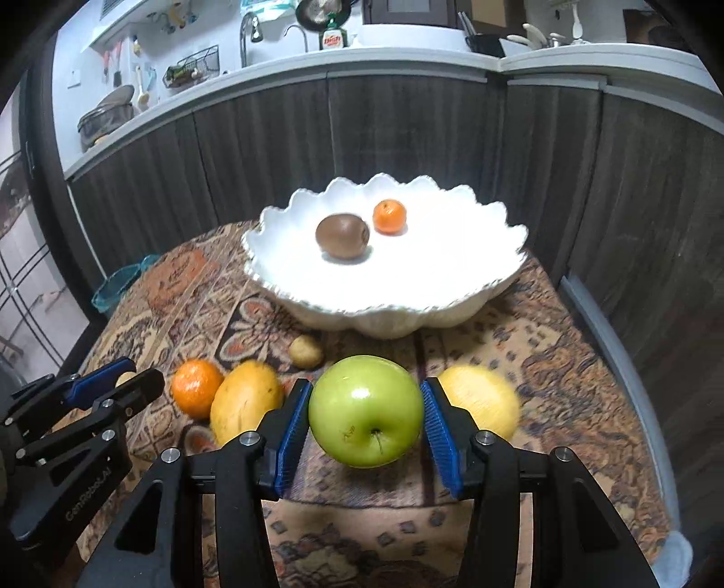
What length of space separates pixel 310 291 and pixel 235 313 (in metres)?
0.08

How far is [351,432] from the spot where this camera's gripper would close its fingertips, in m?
0.04

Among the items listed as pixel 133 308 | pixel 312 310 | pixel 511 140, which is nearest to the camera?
pixel 312 310

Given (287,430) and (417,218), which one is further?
(417,218)

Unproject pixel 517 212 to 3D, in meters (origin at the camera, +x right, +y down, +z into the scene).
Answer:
(0.353, -0.231, 0.553)

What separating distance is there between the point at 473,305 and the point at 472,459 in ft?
0.44

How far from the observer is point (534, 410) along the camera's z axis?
170 millimetres

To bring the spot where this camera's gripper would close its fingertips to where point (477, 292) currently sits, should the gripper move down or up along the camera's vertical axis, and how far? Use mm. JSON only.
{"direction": "up", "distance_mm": 48}

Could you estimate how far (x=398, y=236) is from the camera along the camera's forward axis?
13.86 inches

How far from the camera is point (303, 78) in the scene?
0.49 meters

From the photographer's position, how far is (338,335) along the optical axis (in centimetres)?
24.4

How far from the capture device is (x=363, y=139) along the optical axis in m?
0.61

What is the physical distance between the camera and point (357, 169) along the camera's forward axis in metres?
0.67

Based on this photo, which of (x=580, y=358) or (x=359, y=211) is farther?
(x=359, y=211)

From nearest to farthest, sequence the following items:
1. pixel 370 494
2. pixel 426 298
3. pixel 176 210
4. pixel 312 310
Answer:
pixel 370 494 → pixel 312 310 → pixel 426 298 → pixel 176 210

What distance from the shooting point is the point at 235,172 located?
66.6 cm

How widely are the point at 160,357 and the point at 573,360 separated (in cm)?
39.3

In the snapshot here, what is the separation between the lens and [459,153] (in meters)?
0.62

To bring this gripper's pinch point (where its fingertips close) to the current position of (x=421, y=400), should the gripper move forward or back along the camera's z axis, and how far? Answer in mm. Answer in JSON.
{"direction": "back", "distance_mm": 25}

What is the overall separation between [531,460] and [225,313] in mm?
290

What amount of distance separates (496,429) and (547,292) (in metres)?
0.21

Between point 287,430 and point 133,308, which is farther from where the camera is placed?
point 133,308

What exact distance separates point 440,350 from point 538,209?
17.26 inches

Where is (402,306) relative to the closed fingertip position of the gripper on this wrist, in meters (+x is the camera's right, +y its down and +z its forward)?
(0.020, -0.039, 0.034)

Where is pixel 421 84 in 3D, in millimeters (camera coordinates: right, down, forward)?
(133, -547, 498)

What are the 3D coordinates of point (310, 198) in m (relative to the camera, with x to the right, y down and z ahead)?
(-0.074, -0.150, 0.346)

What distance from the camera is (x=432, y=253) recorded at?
32.2 cm
